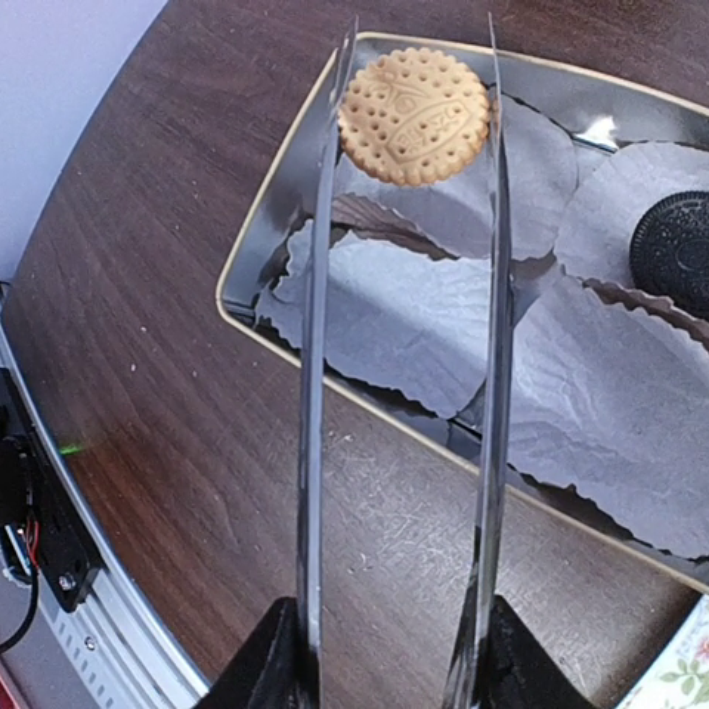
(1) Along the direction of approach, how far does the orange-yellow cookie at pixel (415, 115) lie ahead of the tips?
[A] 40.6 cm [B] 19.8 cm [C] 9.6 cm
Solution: [C]
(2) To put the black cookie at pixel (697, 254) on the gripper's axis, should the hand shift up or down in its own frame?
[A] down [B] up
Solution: [B]
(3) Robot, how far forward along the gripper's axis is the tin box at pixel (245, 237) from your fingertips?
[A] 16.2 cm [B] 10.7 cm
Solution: [B]
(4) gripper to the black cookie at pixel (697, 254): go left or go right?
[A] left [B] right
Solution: [B]
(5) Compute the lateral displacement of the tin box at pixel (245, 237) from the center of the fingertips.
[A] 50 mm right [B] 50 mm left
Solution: [B]
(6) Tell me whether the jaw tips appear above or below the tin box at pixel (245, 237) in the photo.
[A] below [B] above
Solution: [A]
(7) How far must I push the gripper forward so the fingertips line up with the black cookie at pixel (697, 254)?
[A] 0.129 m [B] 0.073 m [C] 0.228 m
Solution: [B]
